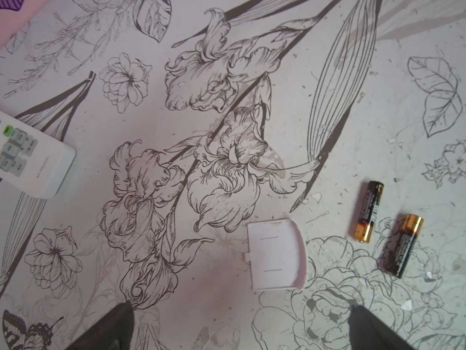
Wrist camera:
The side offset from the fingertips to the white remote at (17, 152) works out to 22 centimeters left.
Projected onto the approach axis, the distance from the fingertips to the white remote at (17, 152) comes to 15 centimeters.
